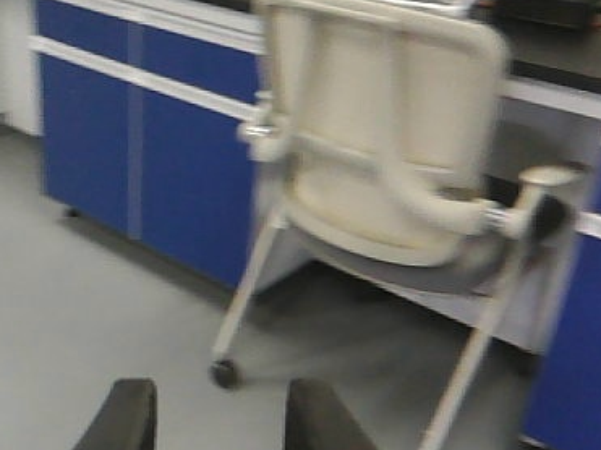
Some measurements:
I need the actual distance from the spot at pixel x=569, y=348 to the cream wheeled chair seen at x=381, y=140, not the on-screen one. Use a full sentence.
The spot at pixel x=569, y=348 and the cream wheeled chair seen at x=381, y=140 sit about 1.7 ft from each other.
camera to the spot at pixel x=334, y=122 distance pls
Use a full sentence.
The spot at pixel x=334, y=122 is at a depth of 4.3 ft.
